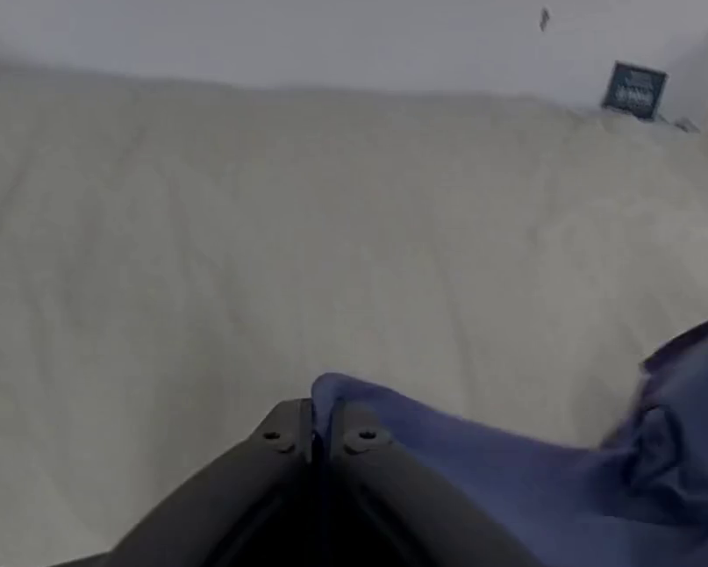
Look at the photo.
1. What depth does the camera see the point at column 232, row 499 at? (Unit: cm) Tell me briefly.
7.7 centimetres from the camera.
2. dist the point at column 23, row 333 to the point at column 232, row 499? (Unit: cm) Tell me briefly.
About 42.3 centimetres.
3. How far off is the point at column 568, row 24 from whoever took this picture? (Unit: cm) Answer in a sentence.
The camera is 88.4 centimetres from the point at column 568, row 24.
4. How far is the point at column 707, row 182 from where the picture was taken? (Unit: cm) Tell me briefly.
About 80.9 centimetres from the camera.
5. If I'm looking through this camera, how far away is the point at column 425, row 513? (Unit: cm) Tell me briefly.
7.5 centimetres, roughly.
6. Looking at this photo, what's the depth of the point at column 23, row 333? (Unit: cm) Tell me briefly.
Approximately 39.3 centimetres.
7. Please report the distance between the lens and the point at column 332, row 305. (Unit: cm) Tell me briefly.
Roughly 49.5 centimetres from the viewpoint.
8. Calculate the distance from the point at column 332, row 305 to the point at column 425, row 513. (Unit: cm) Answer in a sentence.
I get 42.1 centimetres.
